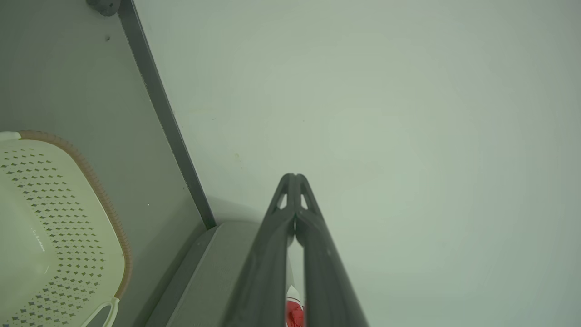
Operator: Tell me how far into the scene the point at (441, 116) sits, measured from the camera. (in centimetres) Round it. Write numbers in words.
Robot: fifty-seven centimetres
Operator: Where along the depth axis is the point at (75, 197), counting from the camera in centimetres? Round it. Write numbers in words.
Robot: thirty-two centimetres
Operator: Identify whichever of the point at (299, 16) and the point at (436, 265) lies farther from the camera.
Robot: the point at (436, 265)
